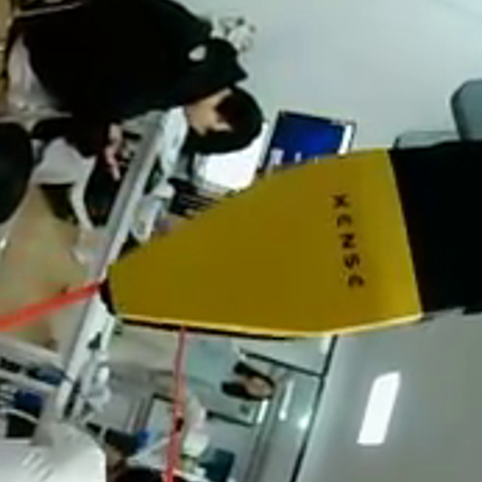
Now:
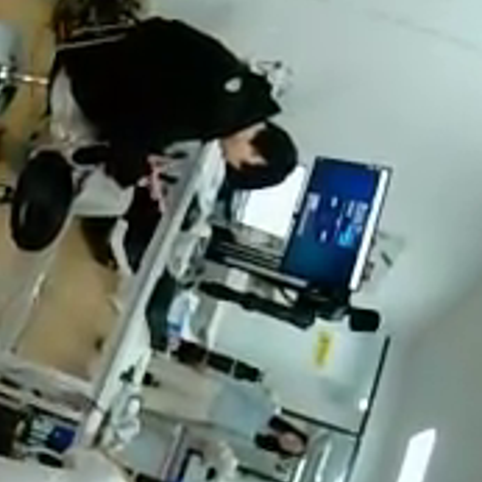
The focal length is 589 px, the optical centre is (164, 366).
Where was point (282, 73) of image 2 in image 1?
[245, 31]
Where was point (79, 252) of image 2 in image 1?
[39, 210]
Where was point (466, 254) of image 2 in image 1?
hidden
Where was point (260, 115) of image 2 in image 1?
[226, 82]
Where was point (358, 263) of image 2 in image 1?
hidden
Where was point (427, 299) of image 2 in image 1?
hidden
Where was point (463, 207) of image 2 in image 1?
hidden
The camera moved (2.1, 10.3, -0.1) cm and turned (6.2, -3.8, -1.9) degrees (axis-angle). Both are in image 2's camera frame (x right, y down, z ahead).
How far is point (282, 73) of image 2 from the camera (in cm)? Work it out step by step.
In image 1: (245, 31)
Lens distortion: too large to triangulate
Depth ~ 211.9 cm
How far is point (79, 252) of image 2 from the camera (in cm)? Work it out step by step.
In image 1: (39, 210)
Lens distortion: too large to triangulate
Depth ~ 336.0 cm
